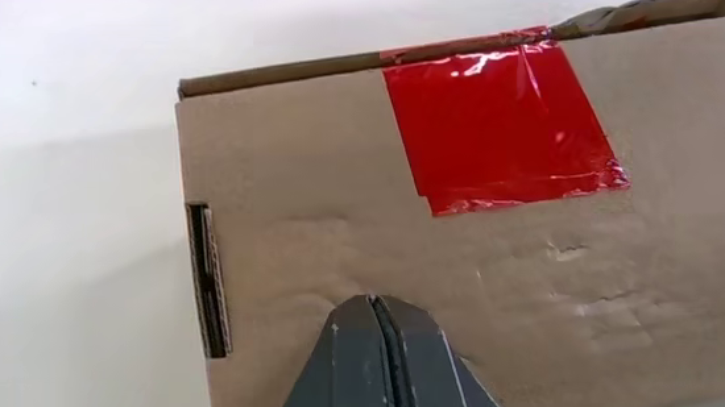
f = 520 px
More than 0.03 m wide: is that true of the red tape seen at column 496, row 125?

Yes.

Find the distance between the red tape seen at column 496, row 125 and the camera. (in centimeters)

Roughly 11.8 cm from the viewpoint.

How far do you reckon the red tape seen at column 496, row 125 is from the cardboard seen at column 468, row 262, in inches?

My estimate is 1.4 in.

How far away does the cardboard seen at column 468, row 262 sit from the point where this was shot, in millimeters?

Estimated at 106 mm.

